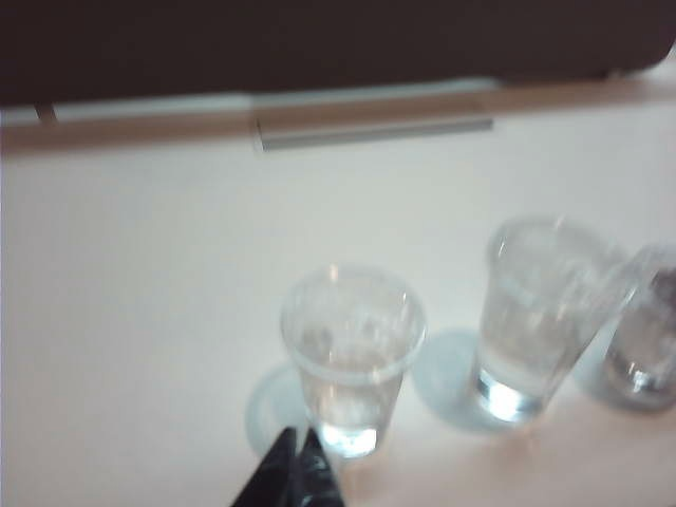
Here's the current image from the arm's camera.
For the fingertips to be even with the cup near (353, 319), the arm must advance 19.0 cm.
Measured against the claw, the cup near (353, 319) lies right.
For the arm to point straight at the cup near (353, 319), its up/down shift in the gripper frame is 11.1 cm down.
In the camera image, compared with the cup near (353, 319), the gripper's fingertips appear lower.
